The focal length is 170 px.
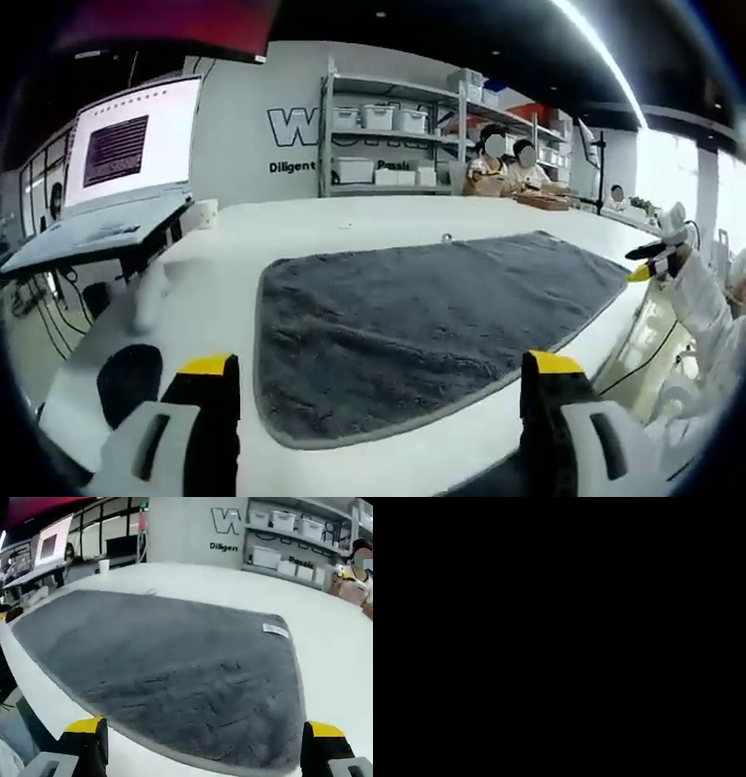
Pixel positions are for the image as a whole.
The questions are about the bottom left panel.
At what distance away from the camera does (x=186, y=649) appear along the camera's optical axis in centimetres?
23.6

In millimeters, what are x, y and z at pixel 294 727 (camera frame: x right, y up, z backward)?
(102, -86, -123)

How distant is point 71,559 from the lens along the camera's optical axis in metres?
2.516

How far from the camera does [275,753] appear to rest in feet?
0.340

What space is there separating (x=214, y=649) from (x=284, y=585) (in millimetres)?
737

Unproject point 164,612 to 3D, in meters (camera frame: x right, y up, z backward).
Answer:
(-0.047, 0.052, -0.353)

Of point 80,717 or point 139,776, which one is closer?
point 139,776

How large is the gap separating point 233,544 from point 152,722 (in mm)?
2840

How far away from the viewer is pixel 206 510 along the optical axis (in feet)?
7.349

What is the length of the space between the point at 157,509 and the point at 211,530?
1050 millimetres

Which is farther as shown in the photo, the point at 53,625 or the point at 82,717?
the point at 53,625

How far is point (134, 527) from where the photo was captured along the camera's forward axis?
10.609ft

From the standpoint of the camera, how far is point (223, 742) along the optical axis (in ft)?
0.393

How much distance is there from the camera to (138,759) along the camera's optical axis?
0.108 m

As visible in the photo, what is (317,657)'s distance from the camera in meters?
0.226

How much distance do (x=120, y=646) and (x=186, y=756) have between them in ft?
0.594

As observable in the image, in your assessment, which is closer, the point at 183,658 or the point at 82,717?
the point at 82,717
